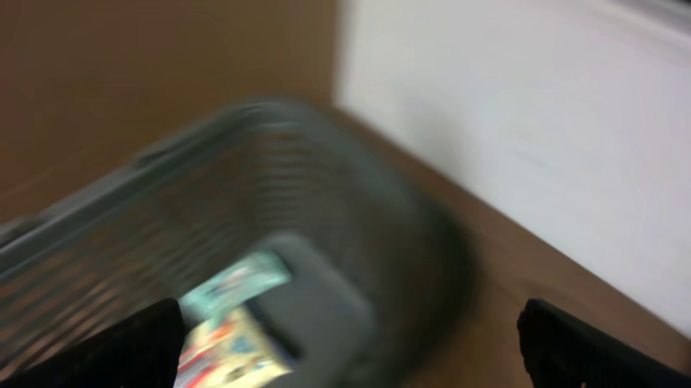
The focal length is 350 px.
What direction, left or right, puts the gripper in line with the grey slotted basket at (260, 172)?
Left.
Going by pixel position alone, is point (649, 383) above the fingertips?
No.
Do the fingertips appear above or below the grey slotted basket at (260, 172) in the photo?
Below.
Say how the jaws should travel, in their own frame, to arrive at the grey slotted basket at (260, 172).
Left: 11.3 cm; down: 10.1 cm; forward: 34.7 cm.
